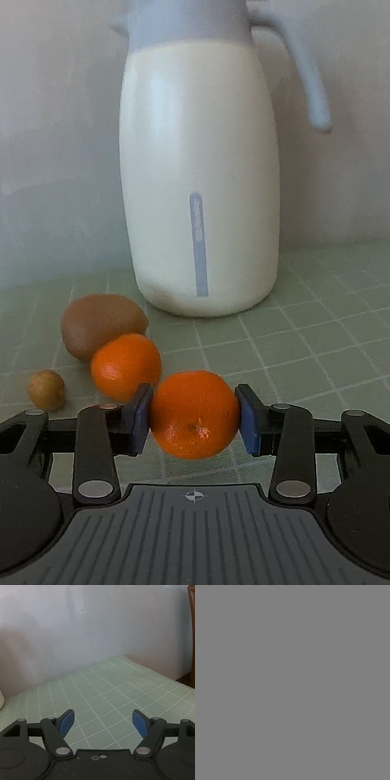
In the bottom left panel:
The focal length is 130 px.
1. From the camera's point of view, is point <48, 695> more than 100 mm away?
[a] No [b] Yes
b
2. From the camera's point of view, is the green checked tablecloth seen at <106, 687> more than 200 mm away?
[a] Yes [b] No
a
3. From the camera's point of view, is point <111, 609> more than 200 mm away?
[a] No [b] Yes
b
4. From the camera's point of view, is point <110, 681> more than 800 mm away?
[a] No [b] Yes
a
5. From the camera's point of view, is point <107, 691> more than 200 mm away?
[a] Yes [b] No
a
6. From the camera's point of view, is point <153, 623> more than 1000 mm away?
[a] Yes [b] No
b
